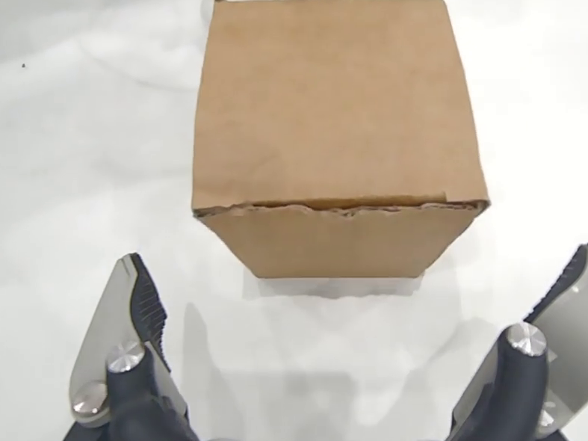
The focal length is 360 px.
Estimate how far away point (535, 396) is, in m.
0.07
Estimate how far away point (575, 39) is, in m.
0.22
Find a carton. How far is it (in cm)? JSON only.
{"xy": [334, 114], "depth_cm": 10.5}
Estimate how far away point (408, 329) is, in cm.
16.6
